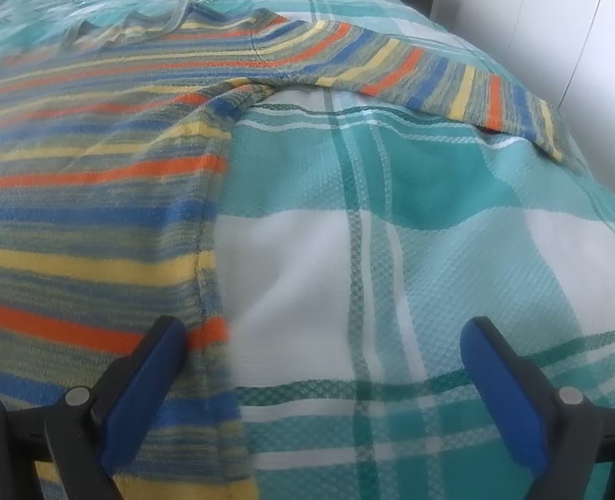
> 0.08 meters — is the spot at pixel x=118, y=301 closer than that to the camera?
no
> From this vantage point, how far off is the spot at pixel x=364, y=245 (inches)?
Around 5.8 inches.
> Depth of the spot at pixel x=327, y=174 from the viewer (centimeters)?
Roughly 17.4 centimeters from the viewpoint.
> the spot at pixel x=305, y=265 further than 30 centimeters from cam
no
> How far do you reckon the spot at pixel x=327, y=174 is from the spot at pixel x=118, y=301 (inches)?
Around 4.4 inches, point to point.
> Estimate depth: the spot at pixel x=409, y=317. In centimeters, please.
Around 12.7 centimeters.
